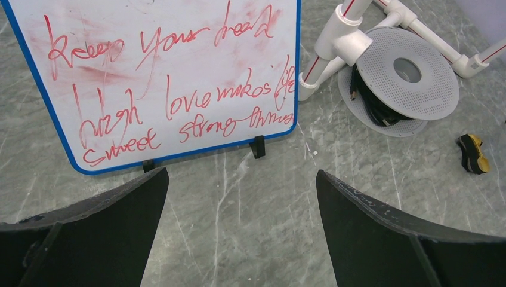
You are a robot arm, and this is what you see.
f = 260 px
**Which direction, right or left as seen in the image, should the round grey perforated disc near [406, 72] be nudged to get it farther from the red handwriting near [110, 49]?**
Right

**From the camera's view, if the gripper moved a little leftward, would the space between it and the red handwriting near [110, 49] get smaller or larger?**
Smaller

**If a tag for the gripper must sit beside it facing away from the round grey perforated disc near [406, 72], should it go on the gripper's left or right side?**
Left

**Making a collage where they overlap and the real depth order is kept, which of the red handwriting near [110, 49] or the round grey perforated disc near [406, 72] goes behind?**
The round grey perforated disc

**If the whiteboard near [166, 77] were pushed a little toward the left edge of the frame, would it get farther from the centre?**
Yes

